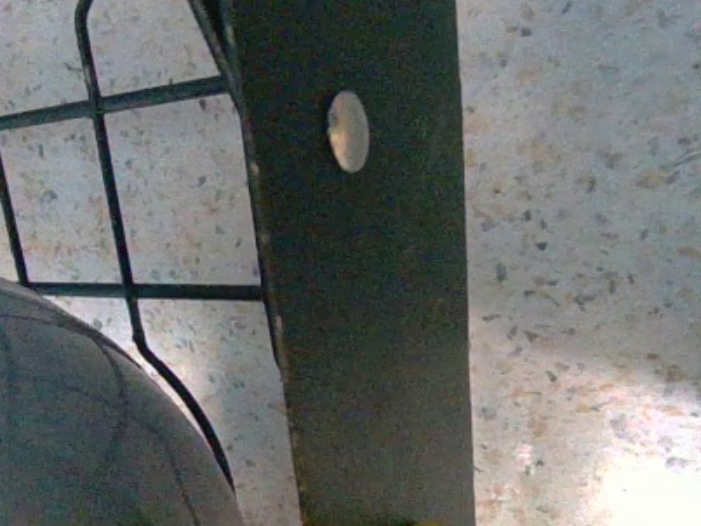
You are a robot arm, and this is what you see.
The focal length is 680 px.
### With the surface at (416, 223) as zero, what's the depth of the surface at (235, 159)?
roughly 6.2 cm

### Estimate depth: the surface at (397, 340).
roughly 8.3 cm

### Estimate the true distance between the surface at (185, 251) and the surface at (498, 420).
roughly 8.3 cm

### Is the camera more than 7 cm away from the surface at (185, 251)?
yep

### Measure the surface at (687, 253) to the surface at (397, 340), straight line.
roughly 5.4 cm

